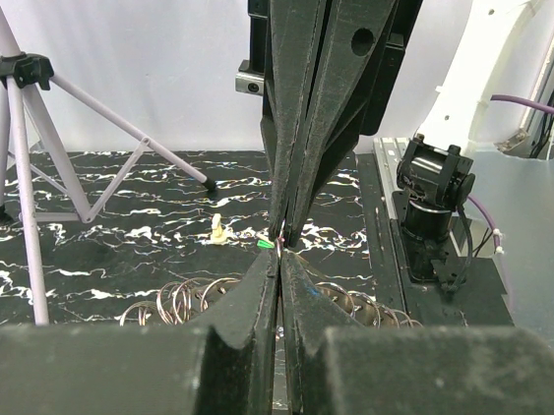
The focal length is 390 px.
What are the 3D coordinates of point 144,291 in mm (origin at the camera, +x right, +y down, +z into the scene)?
(-174, 111, 507)

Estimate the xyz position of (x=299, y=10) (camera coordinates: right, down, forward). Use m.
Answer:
(0.008, -0.070, 0.136)

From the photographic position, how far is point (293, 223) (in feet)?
0.492

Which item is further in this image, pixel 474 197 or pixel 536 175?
pixel 536 175

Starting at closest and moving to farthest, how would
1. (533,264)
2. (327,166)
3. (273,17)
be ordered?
(273,17), (327,166), (533,264)

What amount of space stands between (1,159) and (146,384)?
66.7cm

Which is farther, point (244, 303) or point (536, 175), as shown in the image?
point (536, 175)

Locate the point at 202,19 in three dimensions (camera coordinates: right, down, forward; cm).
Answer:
(-12.9, -32.5, 66.7)

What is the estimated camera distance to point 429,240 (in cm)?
54.0

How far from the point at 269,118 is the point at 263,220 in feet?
1.383

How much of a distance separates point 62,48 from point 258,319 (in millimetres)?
821

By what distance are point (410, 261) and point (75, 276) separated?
46.3 cm

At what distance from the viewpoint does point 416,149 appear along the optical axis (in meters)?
0.479

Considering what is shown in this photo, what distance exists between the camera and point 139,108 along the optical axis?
0.789m

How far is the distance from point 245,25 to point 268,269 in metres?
0.644

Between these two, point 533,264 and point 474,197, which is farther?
point 474,197

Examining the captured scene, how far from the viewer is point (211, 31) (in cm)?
67.9

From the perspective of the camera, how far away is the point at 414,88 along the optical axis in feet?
2.401

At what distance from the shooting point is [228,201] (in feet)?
2.166

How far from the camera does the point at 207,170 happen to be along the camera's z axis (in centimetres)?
74.3

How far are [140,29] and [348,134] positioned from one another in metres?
0.642

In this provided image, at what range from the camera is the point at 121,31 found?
27.34 inches

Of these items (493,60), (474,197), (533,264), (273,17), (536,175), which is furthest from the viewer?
(536,175)
